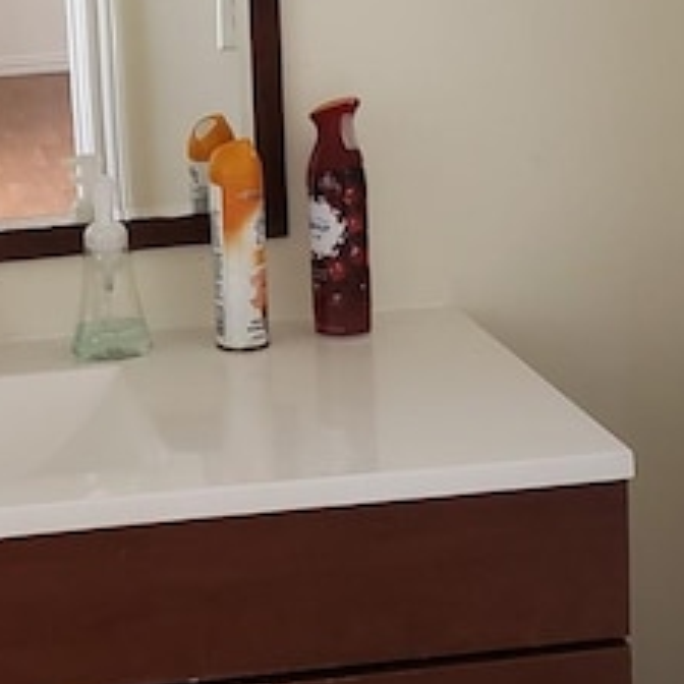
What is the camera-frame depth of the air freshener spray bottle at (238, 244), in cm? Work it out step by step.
Edges: (234, 137), (243, 351)
True span across the line of sight ~ 22.3 cm
Span in the image = sqrt((243 - 234)**2 + (351 - 137)**2) = 214 px
Focal length ~ 2100 px
Distance = focal length * true span / span in the image = 2100 * 22.3 / 214 = 218.8 cm
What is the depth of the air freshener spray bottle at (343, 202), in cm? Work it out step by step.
Edges: (337, 98), (343, 337)
True span across the line of sight ~ 25.1 cm
Span in the image = sqrt((343 - 337)**2 + (337 - 98)**2) = 239 px
Distance = focal length * true span / span in the image = 2100 * 25.1 / 239 = 220.5 cm
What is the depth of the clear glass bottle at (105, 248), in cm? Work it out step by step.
Edges: (96, 158), (96, 363)
True span across the line of sight ~ 21.6 cm
Span in the image = 363 - 158 = 205 px
Distance = focal length * true span / span in the image = 2100 * 21.6 / 205 = 221.3 cm
